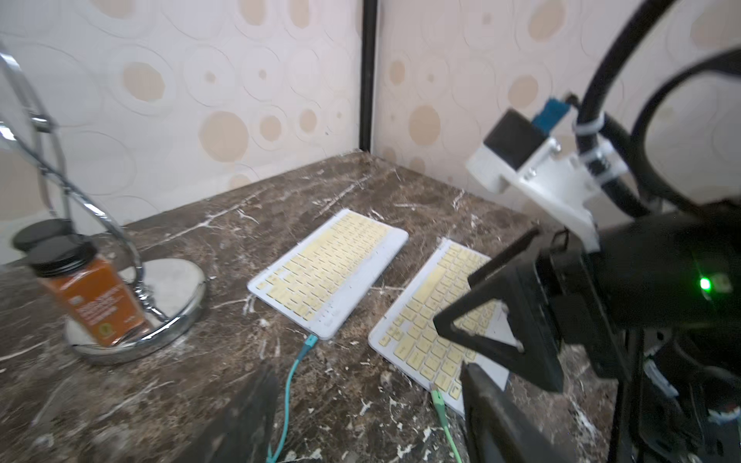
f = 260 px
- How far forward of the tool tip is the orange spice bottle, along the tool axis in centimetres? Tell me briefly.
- Around 12.9 cm to go.
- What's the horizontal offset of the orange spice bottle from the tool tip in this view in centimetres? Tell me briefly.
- Just about 26.0 cm to the left.
